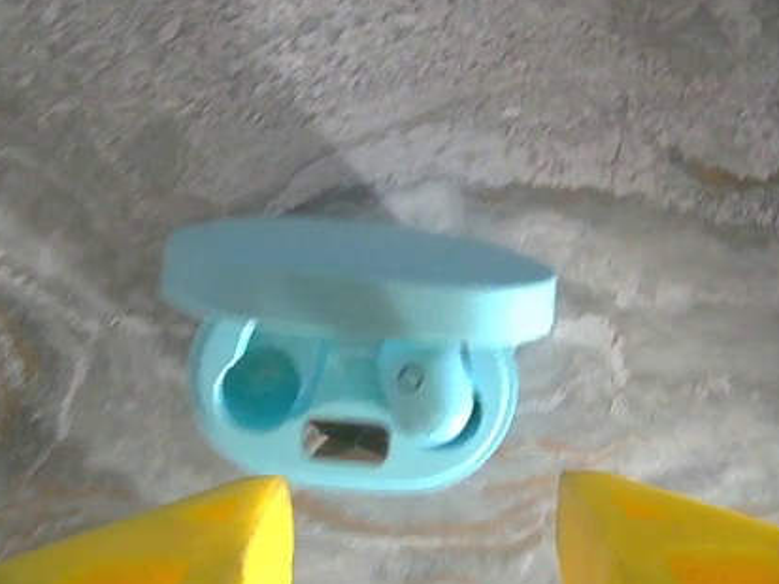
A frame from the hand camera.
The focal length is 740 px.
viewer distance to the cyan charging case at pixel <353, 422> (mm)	135
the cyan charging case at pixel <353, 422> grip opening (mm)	58
